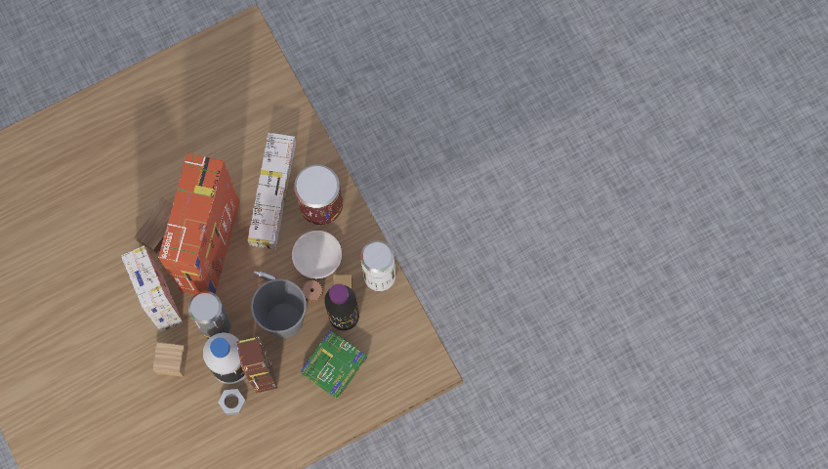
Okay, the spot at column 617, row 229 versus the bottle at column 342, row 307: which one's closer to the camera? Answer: the bottle at column 342, row 307
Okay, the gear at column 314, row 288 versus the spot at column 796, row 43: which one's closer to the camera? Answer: the gear at column 314, row 288
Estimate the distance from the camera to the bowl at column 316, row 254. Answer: roughly 9.0 ft
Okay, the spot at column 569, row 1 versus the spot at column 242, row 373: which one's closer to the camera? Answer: the spot at column 242, row 373
